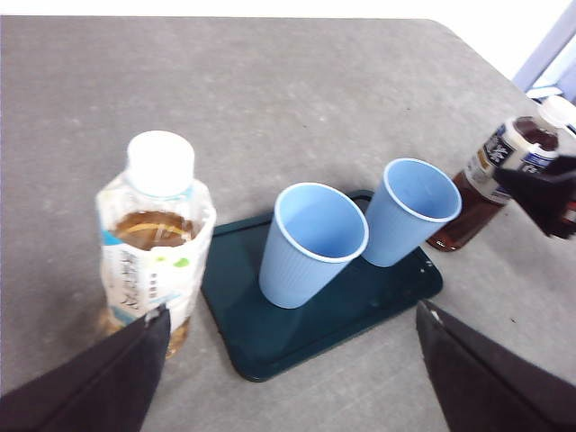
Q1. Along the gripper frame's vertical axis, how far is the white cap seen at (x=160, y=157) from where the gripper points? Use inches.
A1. For the arm to point straight at the white cap seen at (x=160, y=157), its up/down shift in the gripper's own frame is 1.1 inches up.

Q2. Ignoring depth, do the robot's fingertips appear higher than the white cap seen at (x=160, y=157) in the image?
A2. No.

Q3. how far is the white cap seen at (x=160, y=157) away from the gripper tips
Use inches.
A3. The straight-line distance between the gripper tips and the white cap seen at (x=160, y=157) is 4.9 inches.

